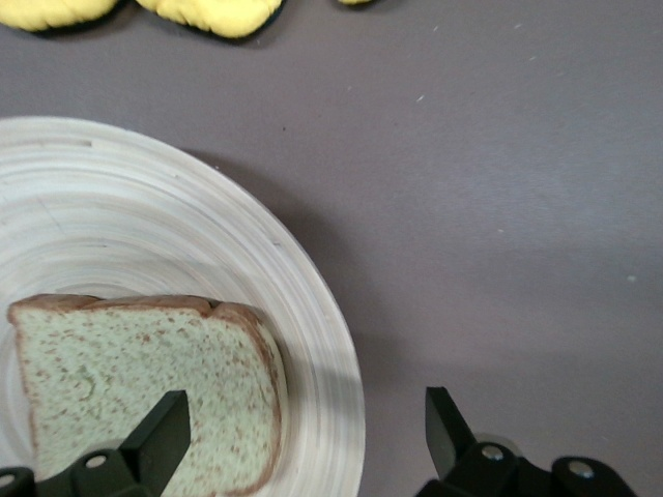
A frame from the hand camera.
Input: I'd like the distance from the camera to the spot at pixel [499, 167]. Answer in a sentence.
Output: That's 21.3cm.
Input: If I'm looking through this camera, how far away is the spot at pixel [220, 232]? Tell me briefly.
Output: Roughly 19.4cm.
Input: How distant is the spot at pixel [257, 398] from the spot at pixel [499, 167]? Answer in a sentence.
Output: It's about 17.3cm.
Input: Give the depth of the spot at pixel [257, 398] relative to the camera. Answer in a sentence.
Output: Its depth is about 19.6cm.
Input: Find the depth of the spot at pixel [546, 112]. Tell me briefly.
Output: About 21.0cm from the camera.
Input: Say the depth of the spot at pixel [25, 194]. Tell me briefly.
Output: Estimated at 19.4cm.
